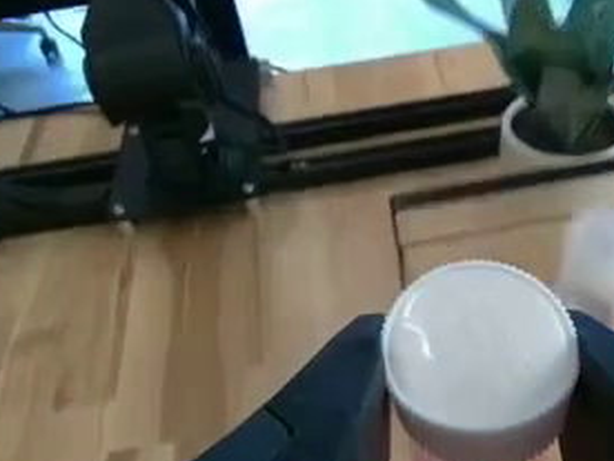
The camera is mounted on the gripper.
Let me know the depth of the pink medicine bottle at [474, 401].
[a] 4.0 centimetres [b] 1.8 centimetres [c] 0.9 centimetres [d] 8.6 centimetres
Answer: d
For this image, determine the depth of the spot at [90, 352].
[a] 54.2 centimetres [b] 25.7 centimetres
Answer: a
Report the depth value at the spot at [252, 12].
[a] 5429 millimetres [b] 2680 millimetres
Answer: b
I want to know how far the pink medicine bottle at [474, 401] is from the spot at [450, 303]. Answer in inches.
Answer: 0.6 inches
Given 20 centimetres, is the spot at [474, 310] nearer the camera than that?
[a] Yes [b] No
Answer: a
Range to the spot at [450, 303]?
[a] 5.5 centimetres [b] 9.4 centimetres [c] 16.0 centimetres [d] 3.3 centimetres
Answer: b
